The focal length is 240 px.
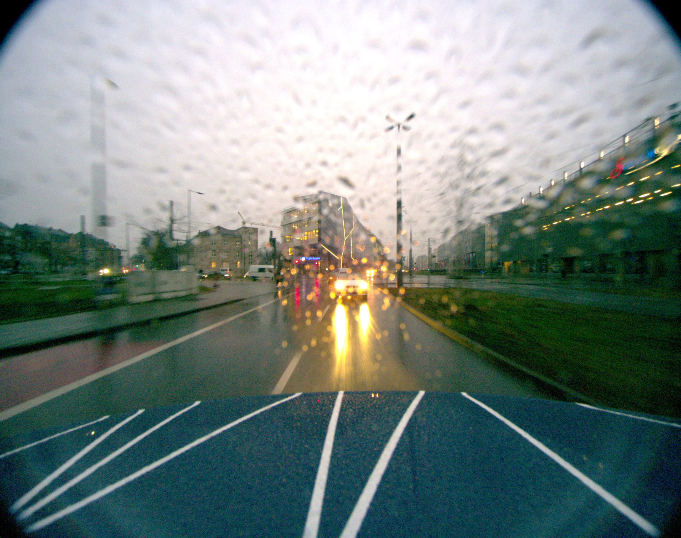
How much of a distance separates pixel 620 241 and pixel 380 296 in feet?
183

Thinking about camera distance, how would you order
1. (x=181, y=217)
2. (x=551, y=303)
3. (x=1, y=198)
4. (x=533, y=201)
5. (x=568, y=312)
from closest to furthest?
(x=1, y=198) → (x=568, y=312) → (x=551, y=303) → (x=181, y=217) → (x=533, y=201)

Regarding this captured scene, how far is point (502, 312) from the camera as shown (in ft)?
28.7

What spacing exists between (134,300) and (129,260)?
98.5 ft

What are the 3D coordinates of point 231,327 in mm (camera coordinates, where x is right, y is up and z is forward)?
(-3330, -1695, 7219)

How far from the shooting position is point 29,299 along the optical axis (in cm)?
1266

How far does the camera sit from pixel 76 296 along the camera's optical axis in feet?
45.9

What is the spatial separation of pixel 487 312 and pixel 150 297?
1441 centimetres

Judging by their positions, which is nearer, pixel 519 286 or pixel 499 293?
pixel 499 293

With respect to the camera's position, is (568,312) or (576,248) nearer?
(568,312)

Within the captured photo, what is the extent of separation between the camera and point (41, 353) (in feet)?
17.1

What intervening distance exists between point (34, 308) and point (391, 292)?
17.6 m

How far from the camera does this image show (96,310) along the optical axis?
29.5ft

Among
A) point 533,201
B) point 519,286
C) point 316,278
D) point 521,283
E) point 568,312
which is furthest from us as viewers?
point 533,201

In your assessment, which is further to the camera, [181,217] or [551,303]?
[181,217]

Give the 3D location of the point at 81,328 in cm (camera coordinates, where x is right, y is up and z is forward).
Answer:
(-734, -160, 673)

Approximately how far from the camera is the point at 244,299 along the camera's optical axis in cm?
1387

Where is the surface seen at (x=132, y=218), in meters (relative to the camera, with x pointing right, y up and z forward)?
(-11.95, 3.04, 13.65)

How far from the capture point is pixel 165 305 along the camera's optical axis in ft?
35.4

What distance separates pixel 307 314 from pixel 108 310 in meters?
7.66

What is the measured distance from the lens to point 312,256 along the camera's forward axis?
2919 inches

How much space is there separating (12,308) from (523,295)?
1022 inches

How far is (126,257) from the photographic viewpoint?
3233 centimetres
